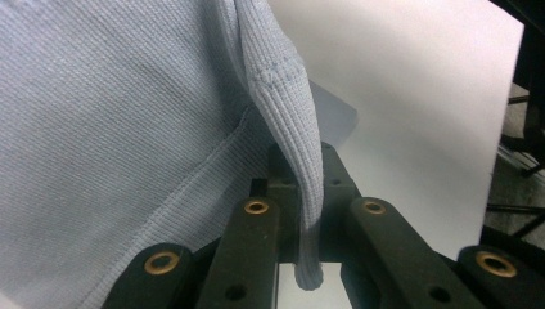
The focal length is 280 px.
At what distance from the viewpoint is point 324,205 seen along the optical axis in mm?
84

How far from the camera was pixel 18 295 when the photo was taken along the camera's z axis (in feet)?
0.303

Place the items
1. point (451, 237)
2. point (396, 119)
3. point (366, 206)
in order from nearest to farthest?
1. point (366, 206)
2. point (451, 237)
3. point (396, 119)

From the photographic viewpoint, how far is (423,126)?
197mm

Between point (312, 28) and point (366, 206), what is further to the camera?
point (312, 28)

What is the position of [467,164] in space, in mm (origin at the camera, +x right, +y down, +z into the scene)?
(135, 6, 192)

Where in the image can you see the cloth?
(116, 129)

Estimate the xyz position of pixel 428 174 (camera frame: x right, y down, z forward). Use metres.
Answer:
(0.102, 0.013, 0.181)

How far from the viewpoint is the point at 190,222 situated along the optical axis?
10.7 cm

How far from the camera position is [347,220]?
0.074 meters

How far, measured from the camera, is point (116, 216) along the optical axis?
10.1 cm

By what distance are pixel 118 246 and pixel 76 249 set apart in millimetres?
13

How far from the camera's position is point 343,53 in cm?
20.8

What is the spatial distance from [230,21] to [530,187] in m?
1.380

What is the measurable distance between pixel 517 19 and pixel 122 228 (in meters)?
0.422

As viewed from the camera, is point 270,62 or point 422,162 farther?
point 422,162

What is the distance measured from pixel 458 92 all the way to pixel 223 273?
0.240 m

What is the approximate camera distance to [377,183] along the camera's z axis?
0.170 metres
